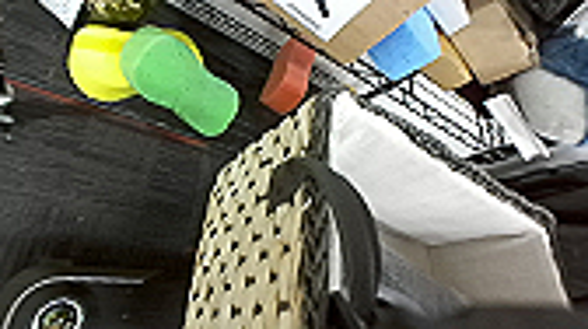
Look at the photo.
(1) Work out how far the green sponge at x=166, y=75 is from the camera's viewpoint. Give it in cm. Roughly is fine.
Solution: It's 52 centimetres away.
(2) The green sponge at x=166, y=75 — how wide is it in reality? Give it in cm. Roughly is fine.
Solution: Roughly 10 centimetres.
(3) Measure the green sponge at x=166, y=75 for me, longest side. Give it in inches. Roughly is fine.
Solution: Estimated 9 inches.
